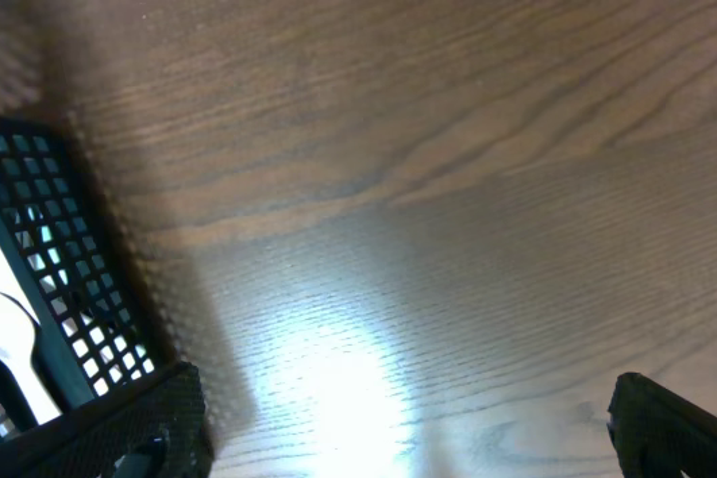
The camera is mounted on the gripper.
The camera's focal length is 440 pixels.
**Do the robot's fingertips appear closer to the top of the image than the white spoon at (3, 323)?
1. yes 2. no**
2

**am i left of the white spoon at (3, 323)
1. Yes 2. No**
2

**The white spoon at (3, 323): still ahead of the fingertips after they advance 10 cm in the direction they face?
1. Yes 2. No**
1

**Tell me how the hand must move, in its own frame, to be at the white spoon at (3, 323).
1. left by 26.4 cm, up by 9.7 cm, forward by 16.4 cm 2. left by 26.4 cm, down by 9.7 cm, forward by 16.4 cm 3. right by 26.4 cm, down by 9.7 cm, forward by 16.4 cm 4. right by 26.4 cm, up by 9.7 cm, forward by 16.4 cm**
2

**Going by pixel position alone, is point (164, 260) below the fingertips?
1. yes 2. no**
2

